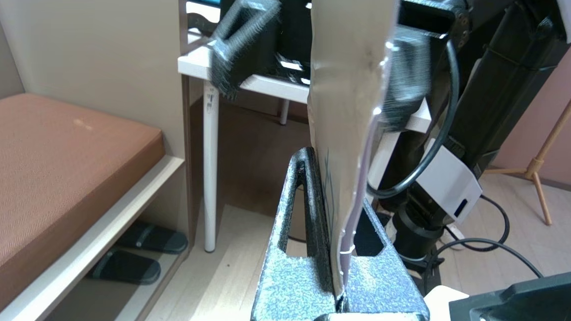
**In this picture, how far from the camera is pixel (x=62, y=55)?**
84.9 centimeters

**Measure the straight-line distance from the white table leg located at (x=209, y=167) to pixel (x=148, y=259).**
36.2 centimeters

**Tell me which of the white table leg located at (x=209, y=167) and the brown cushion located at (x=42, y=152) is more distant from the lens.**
the white table leg

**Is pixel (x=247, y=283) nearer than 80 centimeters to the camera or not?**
no

